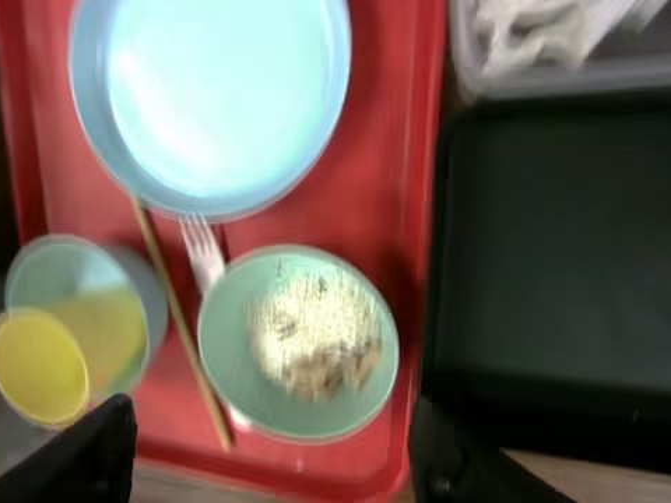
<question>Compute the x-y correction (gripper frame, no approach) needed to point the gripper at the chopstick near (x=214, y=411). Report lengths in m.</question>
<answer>0.044 m to the left, then 0.181 m down</answer>
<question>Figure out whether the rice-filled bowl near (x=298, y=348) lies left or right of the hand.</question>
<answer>Right</answer>
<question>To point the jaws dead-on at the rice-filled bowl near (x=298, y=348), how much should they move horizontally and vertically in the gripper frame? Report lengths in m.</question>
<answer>0.017 m to the right, then 0.113 m down</answer>
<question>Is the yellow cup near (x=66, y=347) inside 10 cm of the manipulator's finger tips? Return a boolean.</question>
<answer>False</answer>
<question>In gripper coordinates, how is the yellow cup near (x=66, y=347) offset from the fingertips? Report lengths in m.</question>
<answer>0.127 m to the left, then 0.098 m down, then 0.155 m forward</answer>
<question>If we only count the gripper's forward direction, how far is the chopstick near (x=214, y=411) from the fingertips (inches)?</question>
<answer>7.4 in</answer>
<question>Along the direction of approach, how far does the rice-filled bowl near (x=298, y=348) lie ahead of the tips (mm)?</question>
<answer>176 mm</answer>
